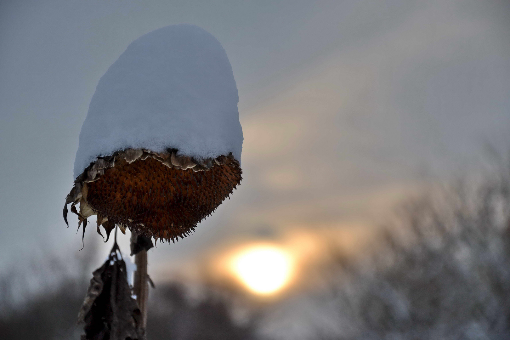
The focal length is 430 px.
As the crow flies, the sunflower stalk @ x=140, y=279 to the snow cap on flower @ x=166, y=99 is 23 cm.
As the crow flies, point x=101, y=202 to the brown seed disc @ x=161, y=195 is 6 cm.
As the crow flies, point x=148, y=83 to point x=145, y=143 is 6 cm.
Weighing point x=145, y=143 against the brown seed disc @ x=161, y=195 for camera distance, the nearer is point x=145, y=143.
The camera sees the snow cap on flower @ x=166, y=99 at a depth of 35 cm.
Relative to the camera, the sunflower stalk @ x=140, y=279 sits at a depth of 48 cm.
